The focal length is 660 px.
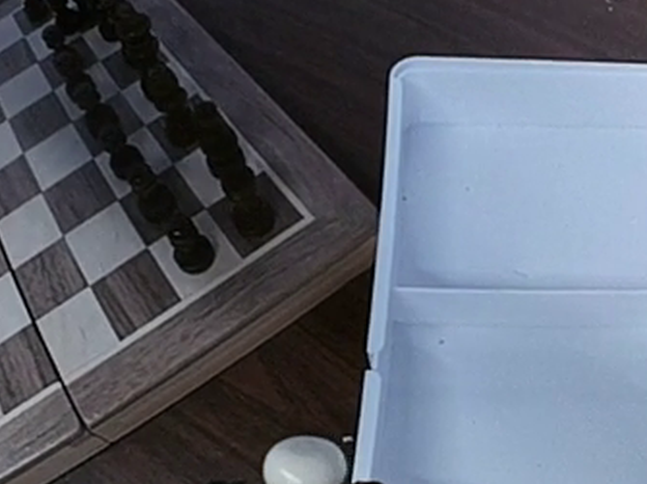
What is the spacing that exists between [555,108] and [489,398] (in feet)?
0.441

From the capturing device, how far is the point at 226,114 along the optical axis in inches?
11.72

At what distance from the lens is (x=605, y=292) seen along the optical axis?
0.241 meters

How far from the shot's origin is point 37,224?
0.922ft

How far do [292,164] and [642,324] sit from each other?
16.2 cm

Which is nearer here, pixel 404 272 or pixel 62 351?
pixel 62 351

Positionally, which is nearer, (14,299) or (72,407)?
(72,407)

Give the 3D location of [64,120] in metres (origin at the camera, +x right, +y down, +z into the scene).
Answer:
(-0.132, -0.060, 0.311)

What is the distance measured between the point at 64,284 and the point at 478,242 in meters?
0.176

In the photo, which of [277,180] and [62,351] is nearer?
[62,351]

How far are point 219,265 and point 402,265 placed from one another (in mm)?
76

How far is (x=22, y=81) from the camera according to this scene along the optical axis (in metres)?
0.331

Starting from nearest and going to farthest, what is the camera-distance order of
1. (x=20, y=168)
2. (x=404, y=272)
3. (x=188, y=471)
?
(x=188, y=471) → (x=404, y=272) → (x=20, y=168)

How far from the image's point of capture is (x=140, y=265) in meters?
0.264

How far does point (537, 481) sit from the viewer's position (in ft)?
0.730

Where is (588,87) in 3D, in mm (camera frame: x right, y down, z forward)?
(119, -66, 270)

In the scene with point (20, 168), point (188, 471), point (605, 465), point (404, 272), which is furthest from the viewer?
point (20, 168)

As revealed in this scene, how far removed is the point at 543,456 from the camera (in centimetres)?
22.6

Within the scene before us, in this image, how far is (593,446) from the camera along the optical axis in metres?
0.225

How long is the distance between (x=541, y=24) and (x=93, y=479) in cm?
31.6

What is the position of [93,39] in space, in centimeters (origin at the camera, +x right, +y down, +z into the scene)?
(-12.9, -11.2, 34.0)

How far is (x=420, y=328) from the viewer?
0.258 metres

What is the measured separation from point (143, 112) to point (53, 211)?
6.6cm
